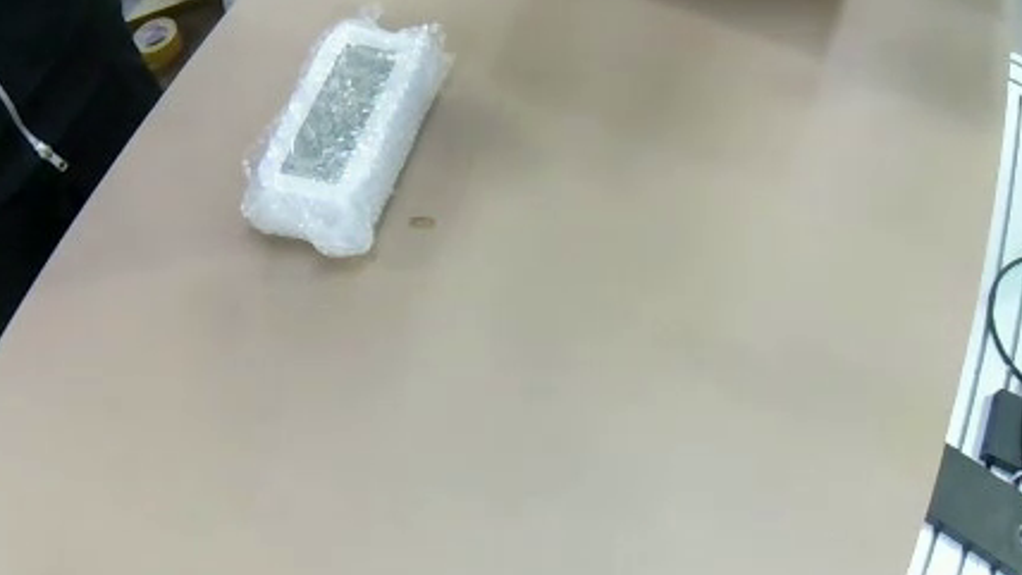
In reality, the wrapped clock is 8.7 cm wide.
Looking through the camera, the wrapped clock is about 51.7 cm away.
